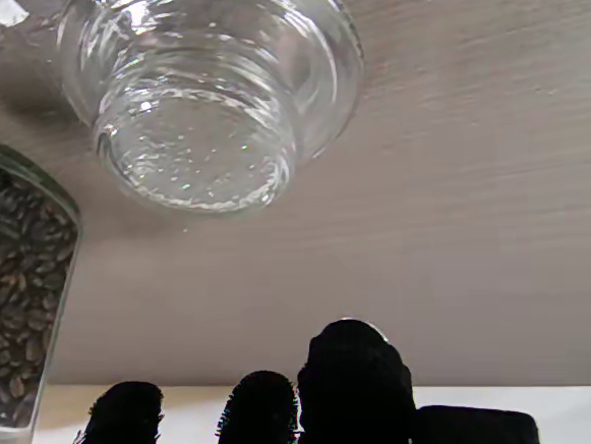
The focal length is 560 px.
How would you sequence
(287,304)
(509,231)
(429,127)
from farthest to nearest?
1. (287,304)
2. (509,231)
3. (429,127)

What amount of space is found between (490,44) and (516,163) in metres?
0.064

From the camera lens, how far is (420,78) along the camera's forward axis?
208 millimetres

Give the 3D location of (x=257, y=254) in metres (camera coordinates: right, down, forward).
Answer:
(-0.023, 0.019, 0.323)

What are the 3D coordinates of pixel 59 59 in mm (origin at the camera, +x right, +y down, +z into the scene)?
(-88, -61, 203)

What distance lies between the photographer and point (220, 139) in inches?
6.65

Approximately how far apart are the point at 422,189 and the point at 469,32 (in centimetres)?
8.2

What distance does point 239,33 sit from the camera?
16.4 centimetres

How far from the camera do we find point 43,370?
21.3 cm

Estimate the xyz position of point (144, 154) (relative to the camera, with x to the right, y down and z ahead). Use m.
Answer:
(-0.047, -0.021, 0.173)

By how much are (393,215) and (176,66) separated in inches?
5.87

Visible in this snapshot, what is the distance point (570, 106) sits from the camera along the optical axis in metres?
0.217

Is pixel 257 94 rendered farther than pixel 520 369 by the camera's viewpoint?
No

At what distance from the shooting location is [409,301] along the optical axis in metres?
0.361

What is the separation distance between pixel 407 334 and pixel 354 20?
26.3 cm

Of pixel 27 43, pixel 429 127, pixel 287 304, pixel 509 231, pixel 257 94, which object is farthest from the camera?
pixel 287 304

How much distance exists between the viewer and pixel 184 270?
346 millimetres

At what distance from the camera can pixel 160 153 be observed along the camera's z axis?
0.172m

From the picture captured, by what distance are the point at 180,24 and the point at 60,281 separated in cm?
12.8

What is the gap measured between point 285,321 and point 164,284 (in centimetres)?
9.4

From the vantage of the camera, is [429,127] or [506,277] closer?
[429,127]

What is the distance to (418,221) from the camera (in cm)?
28.3

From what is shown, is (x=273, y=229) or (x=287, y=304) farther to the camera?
(x=287, y=304)
